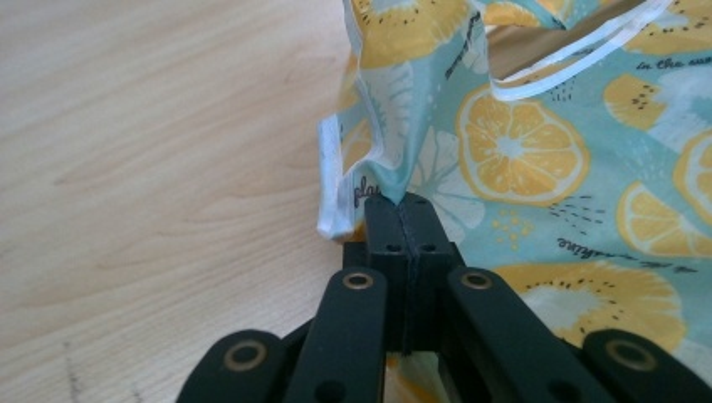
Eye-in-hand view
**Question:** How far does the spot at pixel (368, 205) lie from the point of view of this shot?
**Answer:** 105 millimeters

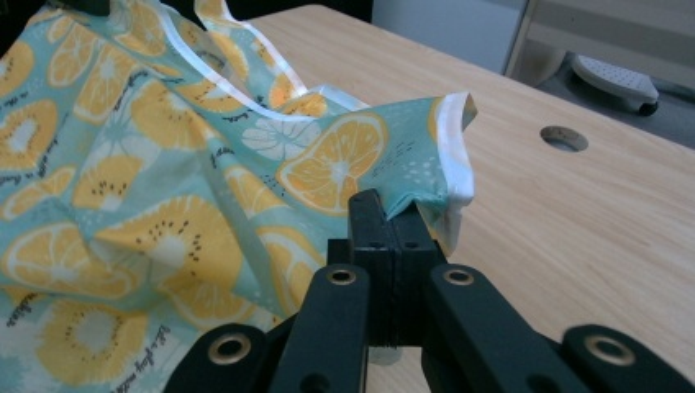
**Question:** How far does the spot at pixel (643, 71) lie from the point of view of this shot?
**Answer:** 1164 millimeters

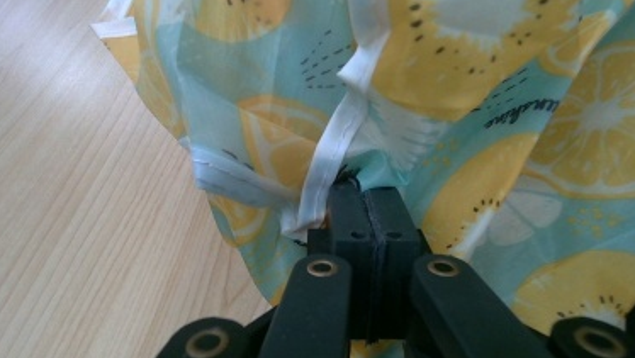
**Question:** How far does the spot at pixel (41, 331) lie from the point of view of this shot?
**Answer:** 169 millimeters

